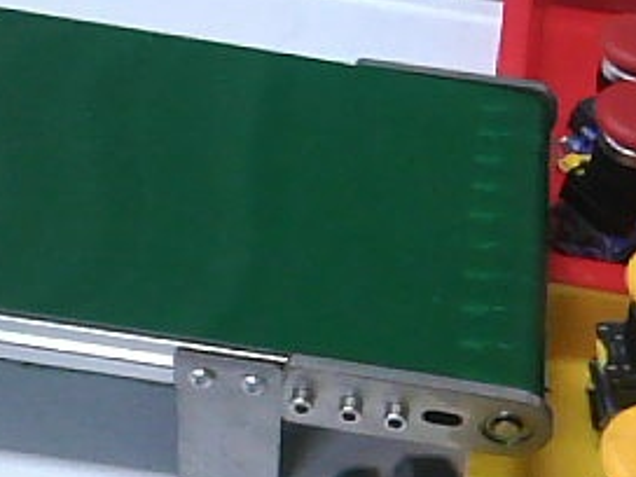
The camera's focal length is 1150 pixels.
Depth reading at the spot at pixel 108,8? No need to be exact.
Roughly 59 cm
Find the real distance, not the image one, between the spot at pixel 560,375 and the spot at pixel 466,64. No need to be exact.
Roughly 20 cm
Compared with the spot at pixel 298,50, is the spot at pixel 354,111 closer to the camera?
Yes
